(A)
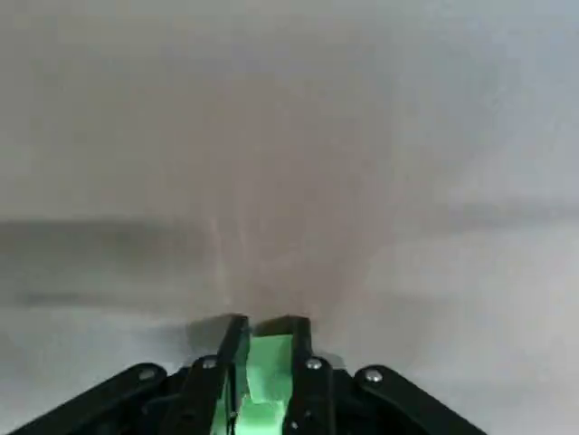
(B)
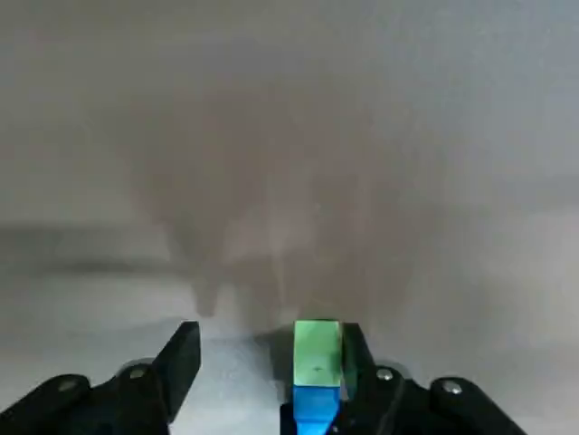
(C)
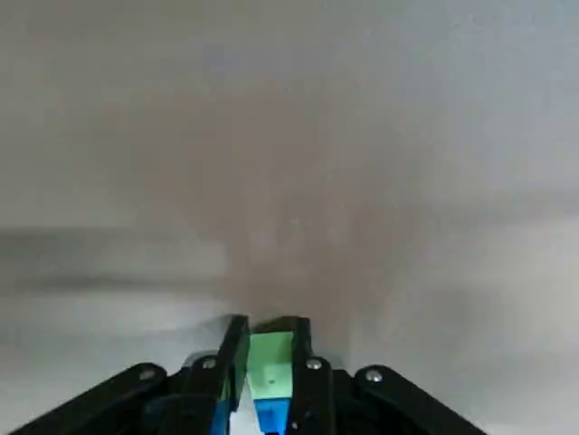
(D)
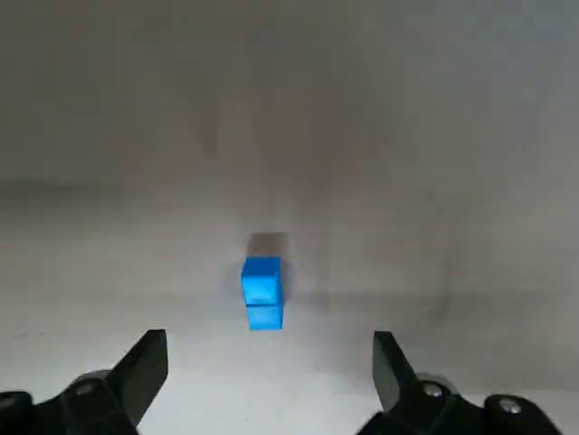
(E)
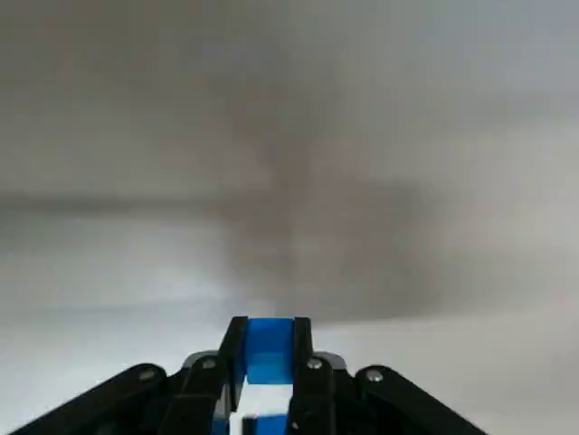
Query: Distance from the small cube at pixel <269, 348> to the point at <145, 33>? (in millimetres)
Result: The Euclidean distance from the point at <145, 33> to the small cube at pixel <269, 348> measures 131 millimetres.
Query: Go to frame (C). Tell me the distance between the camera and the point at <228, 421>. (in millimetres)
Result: The depth of the point at <228, 421> is 118 millimetres.
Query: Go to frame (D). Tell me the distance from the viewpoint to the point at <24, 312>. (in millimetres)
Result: The point at <24, 312> lies at roughly 228 millimetres from the camera.
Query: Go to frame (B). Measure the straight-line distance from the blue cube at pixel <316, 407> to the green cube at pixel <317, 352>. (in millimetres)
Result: The direct distance between the blue cube at pixel <316, 407> and the green cube at pixel <317, 352> works out to 23 millimetres.
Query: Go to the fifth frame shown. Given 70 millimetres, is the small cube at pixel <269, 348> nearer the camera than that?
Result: No.
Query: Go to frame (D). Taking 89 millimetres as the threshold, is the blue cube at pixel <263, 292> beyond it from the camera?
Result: Yes.
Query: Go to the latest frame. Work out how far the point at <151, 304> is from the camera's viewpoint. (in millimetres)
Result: The depth of the point at <151, 304> is 193 millimetres.
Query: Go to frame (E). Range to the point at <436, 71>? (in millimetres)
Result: The estimated depth of the point at <436, 71> from the camera is 148 millimetres.
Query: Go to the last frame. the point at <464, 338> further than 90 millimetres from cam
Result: Yes.
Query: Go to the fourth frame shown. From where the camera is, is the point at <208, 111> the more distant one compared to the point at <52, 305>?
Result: No.
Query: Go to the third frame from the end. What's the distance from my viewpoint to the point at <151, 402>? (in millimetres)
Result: The image puts the point at <151, 402> at a depth of 98 millimetres.
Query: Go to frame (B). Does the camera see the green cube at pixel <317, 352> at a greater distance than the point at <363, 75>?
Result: Yes.
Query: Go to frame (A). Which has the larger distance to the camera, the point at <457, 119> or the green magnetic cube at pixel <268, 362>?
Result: Seen from the camera, of the point at <457, 119> and the green magnetic cube at pixel <268, 362> the further one is the green magnetic cube at pixel <268, 362>.
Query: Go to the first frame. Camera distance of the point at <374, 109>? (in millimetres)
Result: The camera is separated from the point at <374, 109> by 122 millimetres.
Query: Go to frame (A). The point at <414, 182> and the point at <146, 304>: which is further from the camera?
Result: Measured from the camera, the farther of the point at <414, 182> and the point at <146, 304> is the point at <146, 304>.
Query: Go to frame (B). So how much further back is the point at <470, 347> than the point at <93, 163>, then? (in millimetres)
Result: Relative to the camera, the point at <470, 347> is deeper than the point at <93, 163> by 21 millimetres.
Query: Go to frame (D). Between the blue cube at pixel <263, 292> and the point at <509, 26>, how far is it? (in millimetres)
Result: The straight-line distance between the point at <509, 26> and the blue cube at pixel <263, 292> is 166 millimetres.
